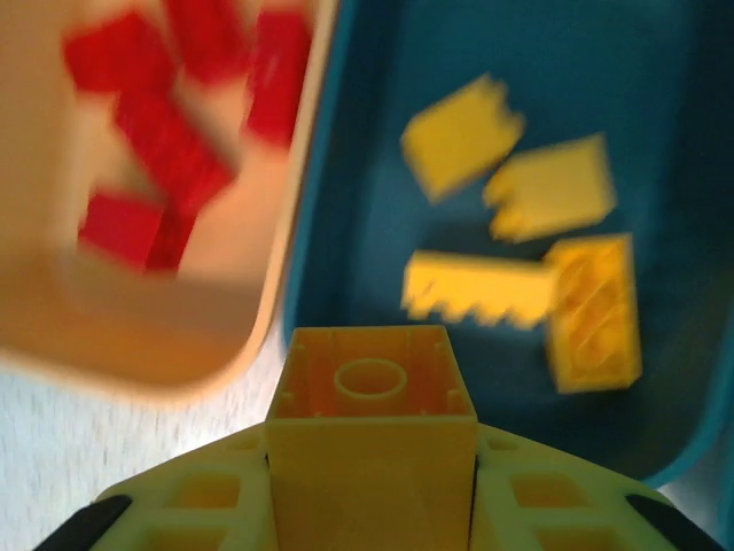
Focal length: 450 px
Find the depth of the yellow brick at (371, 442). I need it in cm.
Around 6.5 cm.
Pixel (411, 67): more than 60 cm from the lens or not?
No.
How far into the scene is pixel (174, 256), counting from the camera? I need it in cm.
Around 23.6 cm.
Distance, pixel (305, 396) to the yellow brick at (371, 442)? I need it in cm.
Around 2.9 cm.
